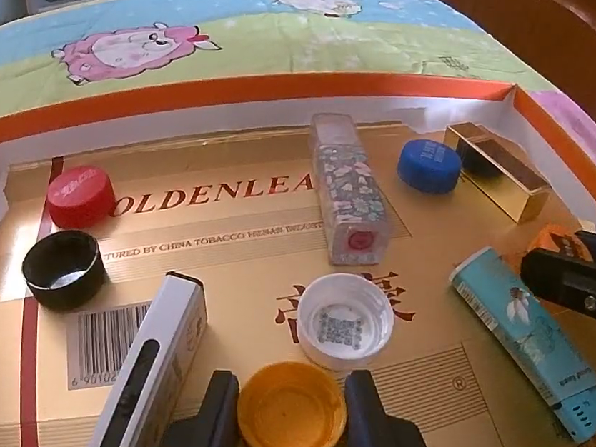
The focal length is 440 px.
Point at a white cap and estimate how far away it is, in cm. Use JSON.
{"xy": [344, 314], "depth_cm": 13.8}
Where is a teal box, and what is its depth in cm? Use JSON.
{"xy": [575, 391], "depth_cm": 12.5}
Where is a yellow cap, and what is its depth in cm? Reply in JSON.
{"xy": [289, 408], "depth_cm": 12.2}
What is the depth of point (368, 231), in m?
0.151
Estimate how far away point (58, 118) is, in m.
0.175
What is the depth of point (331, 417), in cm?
12.0
